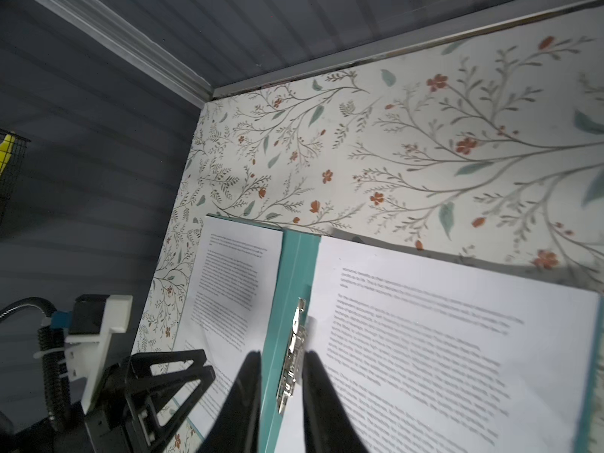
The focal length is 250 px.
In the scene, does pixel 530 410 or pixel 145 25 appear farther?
pixel 145 25

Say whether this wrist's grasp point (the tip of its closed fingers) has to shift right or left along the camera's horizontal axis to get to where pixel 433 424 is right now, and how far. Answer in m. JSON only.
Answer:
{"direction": "right", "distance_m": 0.115}

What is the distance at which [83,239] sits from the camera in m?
0.49

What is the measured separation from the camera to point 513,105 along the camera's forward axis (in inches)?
9.19

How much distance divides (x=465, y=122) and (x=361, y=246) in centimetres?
14.8

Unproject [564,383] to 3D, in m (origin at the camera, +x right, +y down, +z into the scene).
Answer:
(0.172, 0.097, 0.185)

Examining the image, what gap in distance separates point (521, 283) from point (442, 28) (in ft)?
0.87

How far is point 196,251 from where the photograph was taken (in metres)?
0.48

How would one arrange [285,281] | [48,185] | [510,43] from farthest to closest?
[48,185], [285,281], [510,43]

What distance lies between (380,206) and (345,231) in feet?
0.16

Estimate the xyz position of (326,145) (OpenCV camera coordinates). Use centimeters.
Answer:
(3.1, -10.3, 34.3)

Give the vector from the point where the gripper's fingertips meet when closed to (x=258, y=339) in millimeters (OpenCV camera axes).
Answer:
(-52, 95, 250)

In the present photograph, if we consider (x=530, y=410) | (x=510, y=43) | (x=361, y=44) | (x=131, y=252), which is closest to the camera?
(x=530, y=410)

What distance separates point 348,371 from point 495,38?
1.095 feet

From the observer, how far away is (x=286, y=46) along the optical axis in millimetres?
412

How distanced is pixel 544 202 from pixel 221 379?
41.1 centimetres

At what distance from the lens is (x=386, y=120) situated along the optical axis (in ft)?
0.98

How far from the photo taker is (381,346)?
25.3 cm

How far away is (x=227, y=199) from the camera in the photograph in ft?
1.48

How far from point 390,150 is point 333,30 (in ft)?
0.66

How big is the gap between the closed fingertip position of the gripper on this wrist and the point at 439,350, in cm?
18.7

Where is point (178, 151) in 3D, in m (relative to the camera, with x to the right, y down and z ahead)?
(-0.305, -0.174, 0.600)

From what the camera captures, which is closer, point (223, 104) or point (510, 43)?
point (510, 43)

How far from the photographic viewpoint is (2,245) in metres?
0.40

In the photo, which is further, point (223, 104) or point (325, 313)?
point (223, 104)

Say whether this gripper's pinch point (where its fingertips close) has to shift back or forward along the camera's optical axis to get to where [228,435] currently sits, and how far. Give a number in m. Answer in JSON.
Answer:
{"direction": "back", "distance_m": 0.037}

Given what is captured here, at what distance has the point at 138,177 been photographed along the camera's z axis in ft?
1.78
